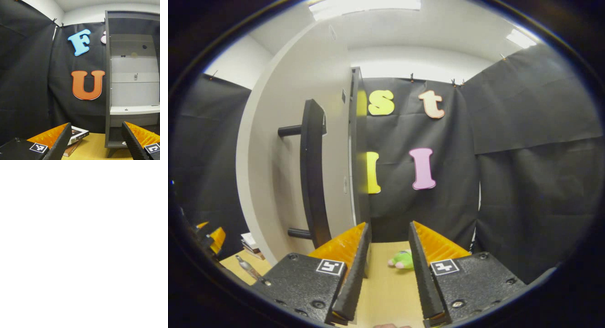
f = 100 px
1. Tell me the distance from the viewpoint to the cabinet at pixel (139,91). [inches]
About 22.9in
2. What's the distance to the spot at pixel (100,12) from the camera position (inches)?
About 46.2in
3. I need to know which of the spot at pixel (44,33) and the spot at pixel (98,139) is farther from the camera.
The spot at pixel (44,33)
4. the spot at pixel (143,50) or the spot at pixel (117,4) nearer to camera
The spot at pixel (143,50)
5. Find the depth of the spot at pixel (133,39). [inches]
About 24.8in
